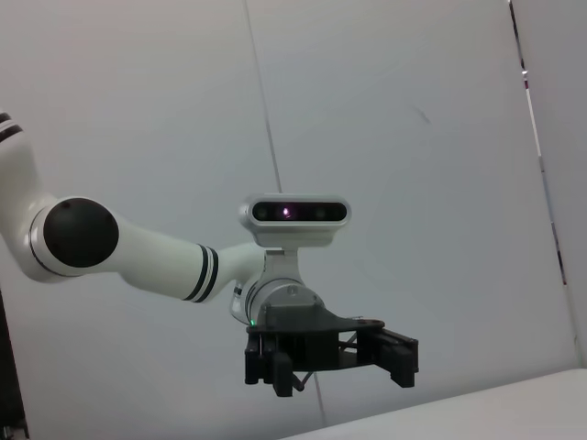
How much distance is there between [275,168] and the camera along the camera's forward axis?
85.5cm

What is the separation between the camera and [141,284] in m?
0.50

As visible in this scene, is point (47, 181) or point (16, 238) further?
point (47, 181)

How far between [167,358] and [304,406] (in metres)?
0.22

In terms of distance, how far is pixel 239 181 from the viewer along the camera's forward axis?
33.29 inches

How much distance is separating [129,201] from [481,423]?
0.59 metres

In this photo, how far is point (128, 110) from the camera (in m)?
0.82

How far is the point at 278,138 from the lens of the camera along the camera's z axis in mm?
856

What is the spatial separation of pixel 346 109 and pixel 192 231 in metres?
0.30

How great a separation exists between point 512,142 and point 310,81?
1.147 feet

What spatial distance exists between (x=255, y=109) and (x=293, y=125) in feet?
0.21

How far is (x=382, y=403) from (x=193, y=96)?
1.834 ft

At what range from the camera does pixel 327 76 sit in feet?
2.85

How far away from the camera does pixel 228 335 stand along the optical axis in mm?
838

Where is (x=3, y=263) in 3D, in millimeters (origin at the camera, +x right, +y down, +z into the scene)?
(-412, 59, 779)

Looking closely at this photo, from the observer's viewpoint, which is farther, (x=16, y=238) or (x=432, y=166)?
(x=432, y=166)

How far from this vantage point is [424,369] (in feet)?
2.93

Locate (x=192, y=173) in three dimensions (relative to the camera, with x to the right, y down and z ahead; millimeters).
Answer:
(-161, -72, 833)

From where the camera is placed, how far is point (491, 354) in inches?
35.96

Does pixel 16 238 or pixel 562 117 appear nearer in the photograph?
pixel 16 238

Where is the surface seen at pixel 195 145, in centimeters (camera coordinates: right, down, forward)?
(-15.6, -11.4, 83.4)
